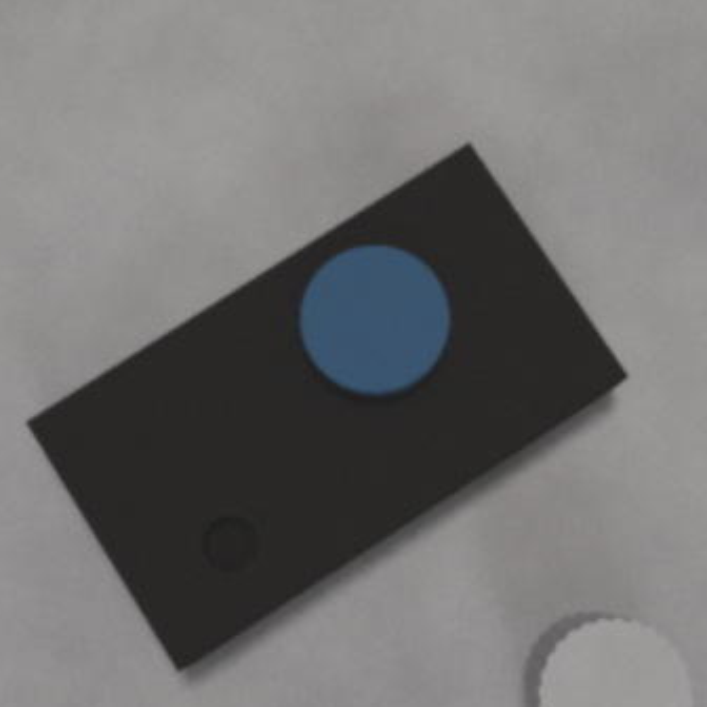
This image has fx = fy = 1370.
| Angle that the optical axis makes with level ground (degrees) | 81 |
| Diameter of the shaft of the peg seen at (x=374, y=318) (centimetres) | 2.7 |
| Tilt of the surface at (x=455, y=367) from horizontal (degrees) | 0 |
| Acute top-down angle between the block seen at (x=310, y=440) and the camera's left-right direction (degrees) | 33 |
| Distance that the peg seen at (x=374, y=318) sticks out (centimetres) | 0.8 |
